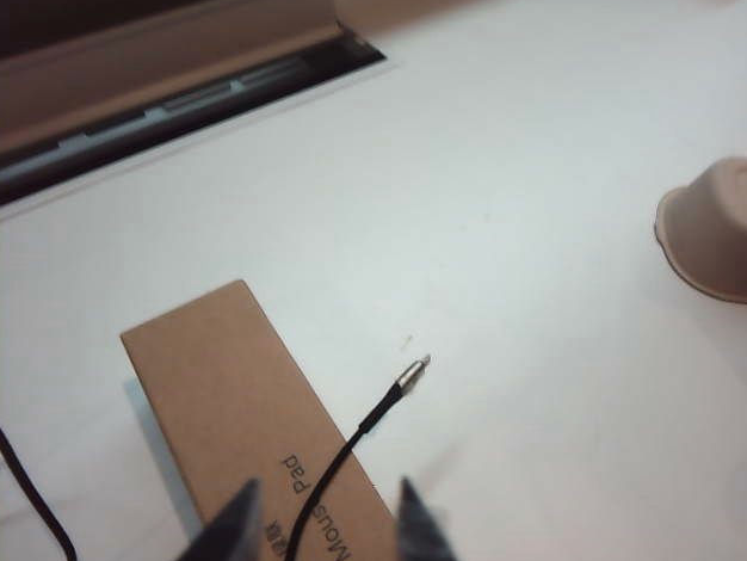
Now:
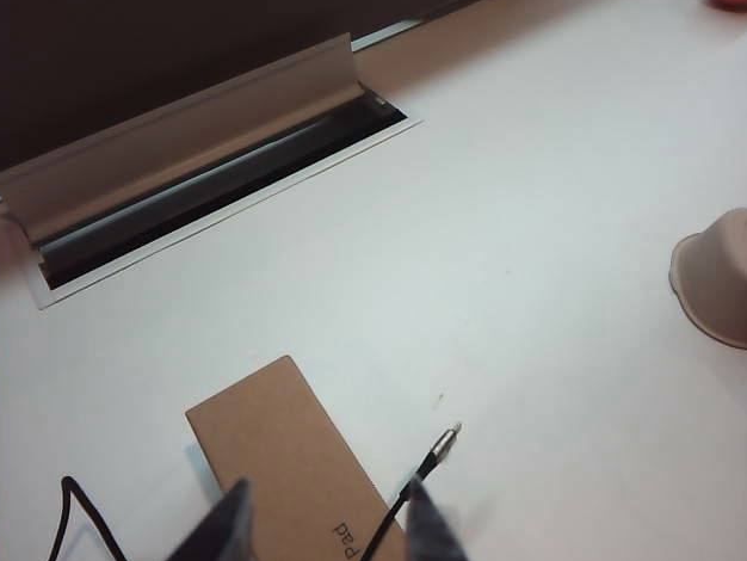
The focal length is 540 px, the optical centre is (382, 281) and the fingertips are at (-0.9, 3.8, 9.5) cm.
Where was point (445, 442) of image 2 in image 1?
[412, 373]
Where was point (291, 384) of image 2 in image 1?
[244, 309]
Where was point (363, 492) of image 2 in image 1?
[318, 422]
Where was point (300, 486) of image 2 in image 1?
[246, 415]
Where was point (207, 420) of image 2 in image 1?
[144, 344]
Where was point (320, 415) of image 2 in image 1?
[274, 342]
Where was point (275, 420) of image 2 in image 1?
[222, 346]
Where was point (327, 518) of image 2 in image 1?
[276, 450]
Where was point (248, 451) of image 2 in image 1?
[190, 378]
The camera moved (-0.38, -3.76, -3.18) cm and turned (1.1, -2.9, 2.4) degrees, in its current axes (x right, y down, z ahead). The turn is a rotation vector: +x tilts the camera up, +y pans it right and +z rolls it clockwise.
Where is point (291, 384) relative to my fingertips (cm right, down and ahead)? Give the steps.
Match in image 1: (244, 309)
Lens distortion: small
Corrected for the turn = (244, 309) rotated by (-1.1, 2.9, -2.4) degrees = (274, 324)
Parallax in y = 324 - 384 = -60 px
Pixels from centre = 324 - 281 = 43 px
Depth = (focal length * move down - pixels from centre * move ahead) / parallax = (540 * (-3.76) - 43 * (-3.18)) / (-60) = (-2030.4 - (-136.74)) / (-60) = -1893.66 / (-60) = 31.6 cm
Right of the camera = (x - centre x) * depth / focal length = (291 - 382) * 31.6 / 540 = -5.3 cm
Down from the camera = (y - centre y) * depth / focal length = (384 - 281) * 31.6 / 540 = 6.0 cm
Offset = (right, down, depth) - fingertips = (-5.3, 6.0, 31.6) - (-0.9, 3.8, 9.5) = (-4.4, 2.2, 22.1) cm
Between the fingers? no
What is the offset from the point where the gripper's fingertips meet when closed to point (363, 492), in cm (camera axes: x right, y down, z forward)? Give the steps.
Match in image 1: (318, 422)
Lens distortion: small
Corrected for the turn = (318, 422) rotated by (-1.1, 2.9, -2.4) degrees = (351, 434)
Parallax in y = 434 - 492 = -58 px
Pixels from centre = 434 - 281 = 153 px
Depth = (focal length * move down - pixels from centre * move ahead) / parallax = (540 * (-3.76) - 153 * (-3.18)) / (-58) = (-2030.4 - (-486.54)) / (-58) = -1543.86 / (-58) = 26.6 cm
Right of the camera = (x - centre x) * depth / focal length = (363 - 382) * 26.6 / 540 = -0.9 cm
Down from the camera = (y - centre y) * depth / focal length = (492 - 281) * 26.6 / 540 = 10.4 cm
Offset = (right, down, depth) - fingertips = (-0.9, 10.4, 26.6) - (-0.9, 3.8, 9.5) = (0.0, 6.6, 17.1) cm
Between the fingers? no
